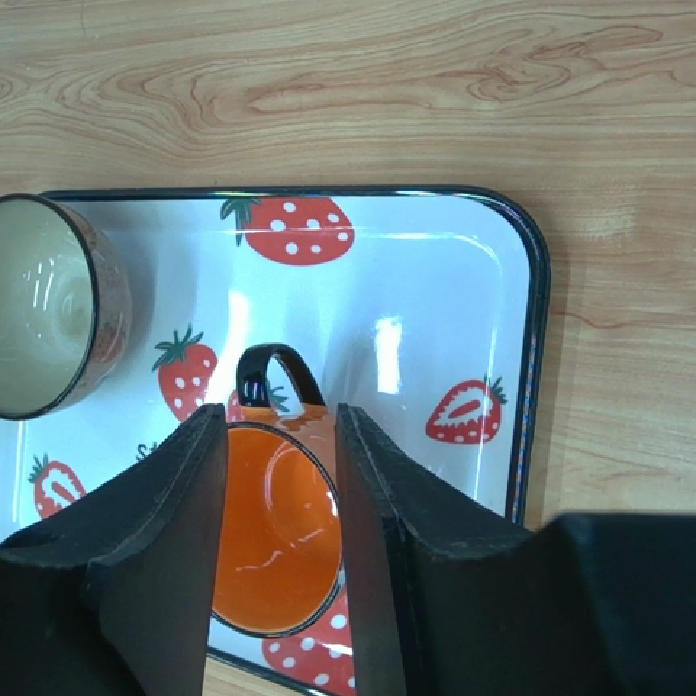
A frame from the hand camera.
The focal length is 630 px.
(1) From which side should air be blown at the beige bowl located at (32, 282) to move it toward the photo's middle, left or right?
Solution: left
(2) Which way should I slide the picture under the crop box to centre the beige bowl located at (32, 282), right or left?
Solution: right
